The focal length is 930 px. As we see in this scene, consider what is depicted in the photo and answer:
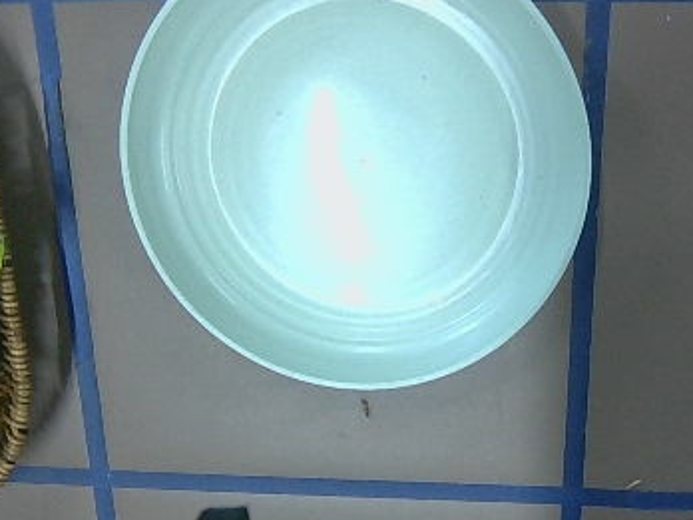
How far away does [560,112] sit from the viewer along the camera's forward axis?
1.229 ft

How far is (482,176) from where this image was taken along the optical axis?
40.1cm

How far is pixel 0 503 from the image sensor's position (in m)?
0.504

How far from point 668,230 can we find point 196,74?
0.214 metres

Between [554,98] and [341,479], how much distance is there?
21.5 centimetres

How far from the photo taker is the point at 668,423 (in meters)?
0.423

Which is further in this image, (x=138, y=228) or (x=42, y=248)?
(x=42, y=248)

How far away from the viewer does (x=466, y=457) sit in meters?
0.448

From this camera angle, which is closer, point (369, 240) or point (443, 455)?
point (369, 240)

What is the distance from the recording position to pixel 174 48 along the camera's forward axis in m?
0.398

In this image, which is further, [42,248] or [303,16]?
[42,248]

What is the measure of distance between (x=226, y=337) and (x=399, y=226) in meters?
0.091

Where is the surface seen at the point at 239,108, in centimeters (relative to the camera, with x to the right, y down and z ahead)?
(-4.5, -6.5, 41.2)

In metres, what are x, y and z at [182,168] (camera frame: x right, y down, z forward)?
(-0.071, -0.040, 0.419)

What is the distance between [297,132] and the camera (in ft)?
1.350

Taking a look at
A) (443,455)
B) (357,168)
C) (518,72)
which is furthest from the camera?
(443,455)

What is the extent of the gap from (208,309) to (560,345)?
0.526 ft

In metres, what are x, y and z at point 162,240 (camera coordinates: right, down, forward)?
(-0.079, -0.008, 0.420)

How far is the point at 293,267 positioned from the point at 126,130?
3.58 inches

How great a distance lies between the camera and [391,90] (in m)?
0.400

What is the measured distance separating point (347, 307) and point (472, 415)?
8.1cm

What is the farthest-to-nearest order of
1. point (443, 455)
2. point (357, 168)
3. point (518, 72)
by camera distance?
point (443, 455) → point (357, 168) → point (518, 72)

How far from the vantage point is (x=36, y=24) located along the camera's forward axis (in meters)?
0.427
